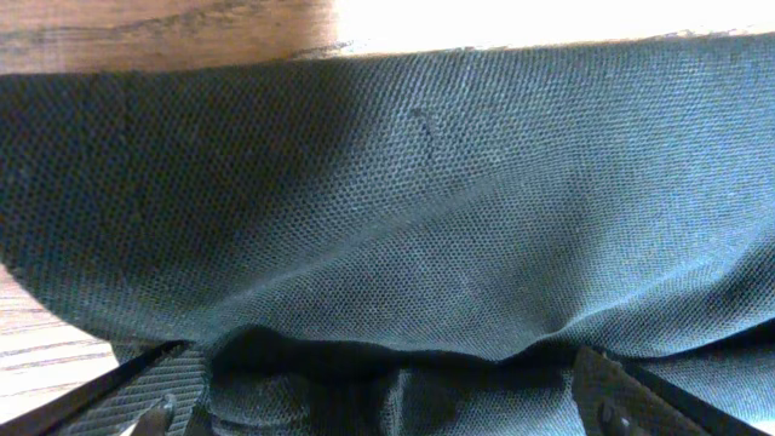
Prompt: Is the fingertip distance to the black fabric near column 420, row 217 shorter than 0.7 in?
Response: No.

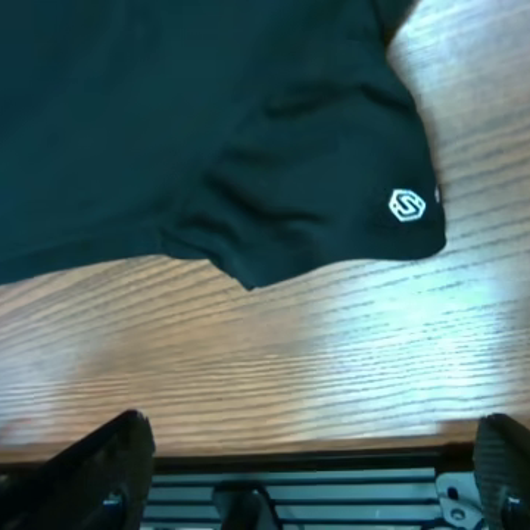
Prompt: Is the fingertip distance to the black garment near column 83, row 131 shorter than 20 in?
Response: Yes.

